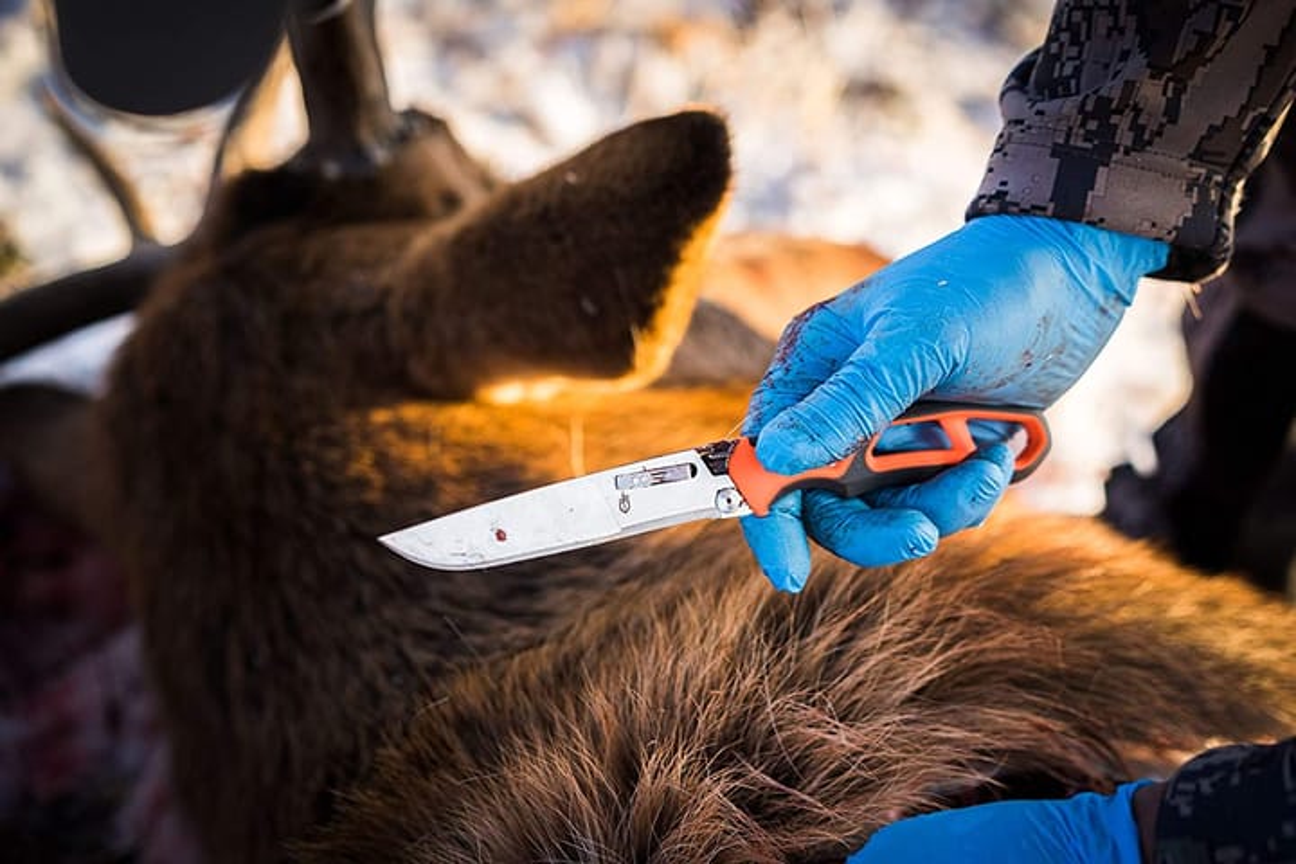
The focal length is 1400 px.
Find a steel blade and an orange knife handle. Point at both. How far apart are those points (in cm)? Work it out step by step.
Steel blade: pixel (575, 513), depth ≈ 41.6 cm
Orange knife handle: pixel (895, 463), depth ≈ 44.8 cm
Offset across the image ≈ 10.2 cm
Depth offset = 44.8 − 41.6 = 3.2 cm
Straight-line distance = √(offset across the image² + depth offset²) = √(10.2² + 3.2²) = 10.7 cm
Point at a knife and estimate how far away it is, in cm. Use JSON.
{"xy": [699, 488], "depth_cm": 41.9}
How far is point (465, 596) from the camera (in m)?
0.484
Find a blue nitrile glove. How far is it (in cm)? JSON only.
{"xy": [931, 350], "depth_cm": 43.9}
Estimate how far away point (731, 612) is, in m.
0.429
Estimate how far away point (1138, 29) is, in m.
0.466
